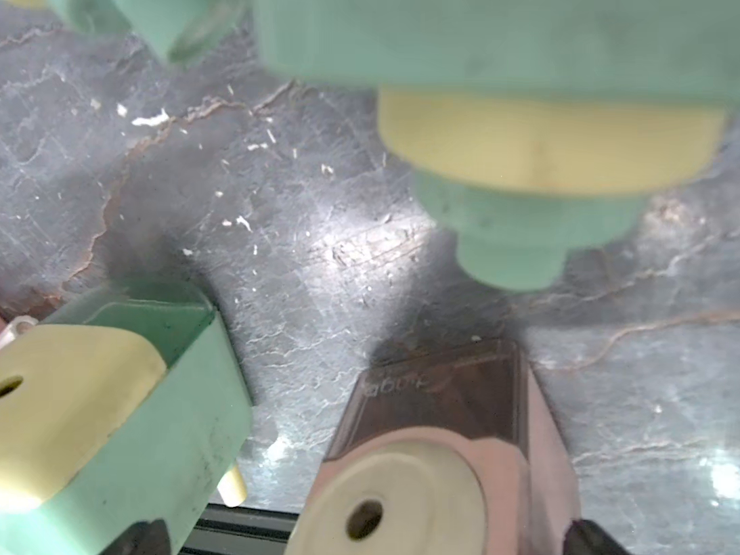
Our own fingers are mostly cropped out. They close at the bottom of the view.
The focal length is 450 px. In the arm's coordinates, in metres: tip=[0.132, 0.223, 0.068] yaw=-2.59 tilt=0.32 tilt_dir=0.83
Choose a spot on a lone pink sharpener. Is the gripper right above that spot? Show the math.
Lone pink sharpener: pixel (403, 549)
Where the gripper would land: (366, 543)
Gap right in the picture ≈ 0.009 m
Gap up in the picture ≈ 0.006 m
Picture right, in the arm's axes = (cos(yaw), sin(yaw)) = (cos(-2.59), sin(-2.59)) = (-0.852, -0.524)
Picture up, in the arm's axes = (-sin(yaw), cos(yaw)) = (0.524, -0.852)
Move = gap right · picture right + gap up · picture up = 0.009 · (-0.852, -0.524) + 0.006 · (0.524, -0.852) = (-0.005, -0.010) m
Target = tip + move = (0.132, 0.223) + (-0.005, -0.010) = (0.127, 0.213) m
Length of the move = √((-0.005)² + (-0.010)²) = 0.011 m
Lined up (within 0.02 m)? 0.011 < 0.02, so yes
